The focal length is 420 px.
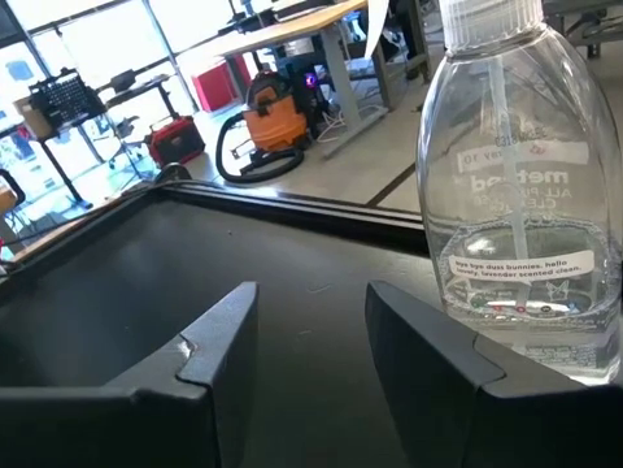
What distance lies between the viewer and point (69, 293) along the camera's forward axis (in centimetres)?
56.2

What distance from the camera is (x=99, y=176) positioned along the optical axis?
368.0 cm

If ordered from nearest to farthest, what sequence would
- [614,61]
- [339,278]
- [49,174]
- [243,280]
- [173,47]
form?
[339,278] → [243,280] → [614,61] → [49,174] → [173,47]

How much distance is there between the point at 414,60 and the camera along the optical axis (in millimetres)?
3618

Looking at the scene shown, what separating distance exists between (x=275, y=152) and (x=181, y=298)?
120.10 inches

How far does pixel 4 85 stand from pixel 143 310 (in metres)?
4.169

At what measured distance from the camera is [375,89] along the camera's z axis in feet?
12.712

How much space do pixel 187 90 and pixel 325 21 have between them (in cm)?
209.3

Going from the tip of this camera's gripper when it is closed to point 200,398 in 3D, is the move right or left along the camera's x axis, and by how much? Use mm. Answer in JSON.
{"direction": "left", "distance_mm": 18}

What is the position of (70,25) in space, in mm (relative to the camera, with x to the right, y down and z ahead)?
(-2163, -1874, 3626)

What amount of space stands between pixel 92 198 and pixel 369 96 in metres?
2.544

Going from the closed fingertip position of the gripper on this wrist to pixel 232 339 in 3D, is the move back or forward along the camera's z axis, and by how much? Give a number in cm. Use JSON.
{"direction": "back", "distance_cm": 3.8}

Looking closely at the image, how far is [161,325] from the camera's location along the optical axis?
16.47 inches

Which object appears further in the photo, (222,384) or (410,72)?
(410,72)

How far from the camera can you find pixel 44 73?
3.620 m

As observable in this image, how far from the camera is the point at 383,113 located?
336.2 cm

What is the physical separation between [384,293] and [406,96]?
376.1cm

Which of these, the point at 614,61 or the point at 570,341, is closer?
the point at 570,341

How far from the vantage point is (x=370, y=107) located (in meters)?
3.536

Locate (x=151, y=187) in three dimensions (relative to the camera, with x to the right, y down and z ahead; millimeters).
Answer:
(-301, -86, 773)

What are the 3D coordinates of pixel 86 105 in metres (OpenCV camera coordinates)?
(-1.891, -1.074, 3.410)

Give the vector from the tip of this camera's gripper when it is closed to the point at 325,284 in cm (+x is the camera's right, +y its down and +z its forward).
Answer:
(0.9, 2.7, 28.2)

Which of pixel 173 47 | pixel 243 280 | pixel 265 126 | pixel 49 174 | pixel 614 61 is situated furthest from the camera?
pixel 173 47

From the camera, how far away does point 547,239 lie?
0.162 m

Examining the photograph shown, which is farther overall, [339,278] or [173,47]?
[173,47]

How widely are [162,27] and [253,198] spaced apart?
13.652ft

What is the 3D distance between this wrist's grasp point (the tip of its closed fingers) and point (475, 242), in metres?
0.090
